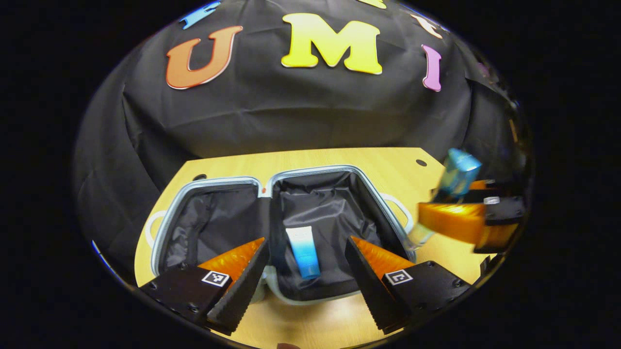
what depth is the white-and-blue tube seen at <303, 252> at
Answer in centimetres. 22.8 cm.
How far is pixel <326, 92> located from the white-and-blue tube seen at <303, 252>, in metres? 0.485 m.
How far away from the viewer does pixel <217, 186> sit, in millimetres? 306 mm.
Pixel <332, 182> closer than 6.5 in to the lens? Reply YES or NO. NO.
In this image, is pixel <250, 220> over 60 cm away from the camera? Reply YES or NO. NO.
